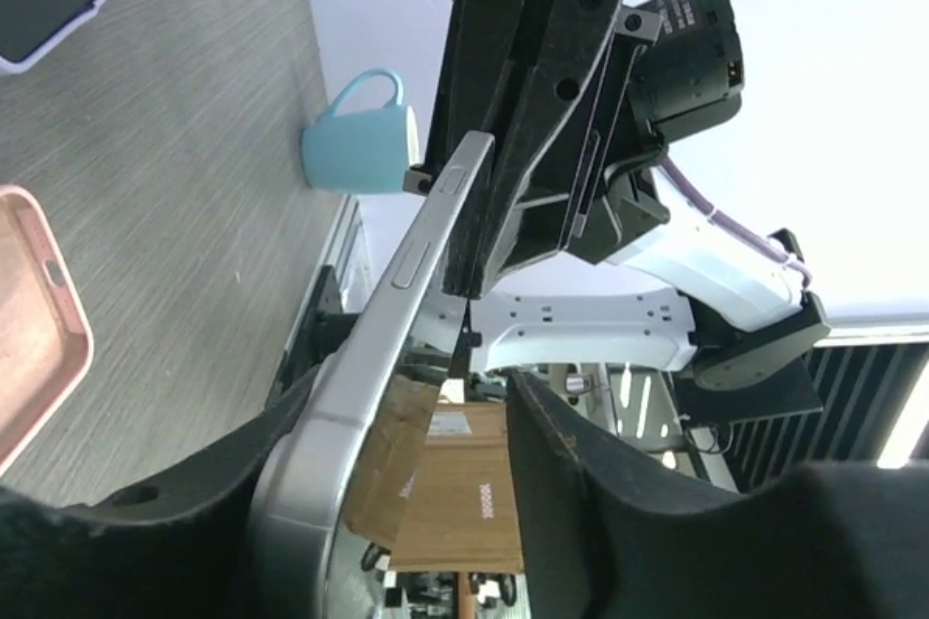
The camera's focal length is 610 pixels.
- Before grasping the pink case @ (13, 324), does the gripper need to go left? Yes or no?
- Yes
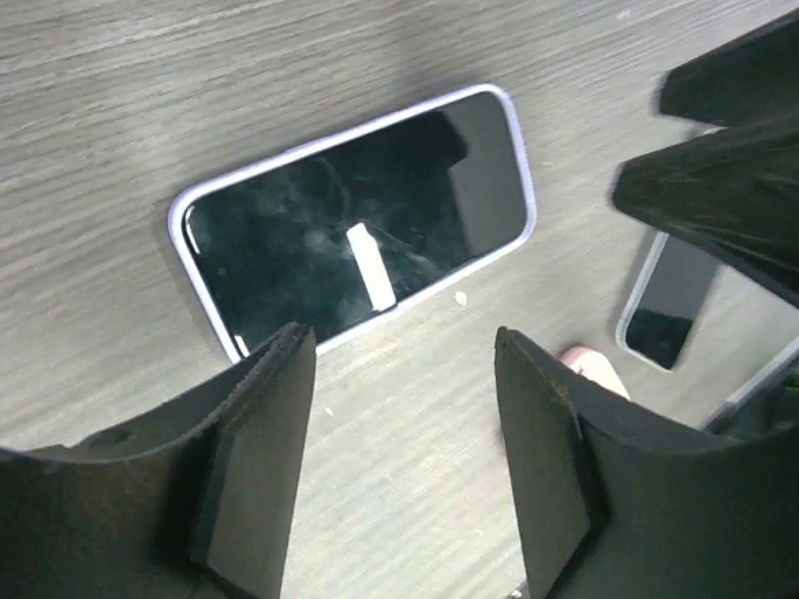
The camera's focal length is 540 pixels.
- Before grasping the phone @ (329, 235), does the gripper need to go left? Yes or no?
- Yes
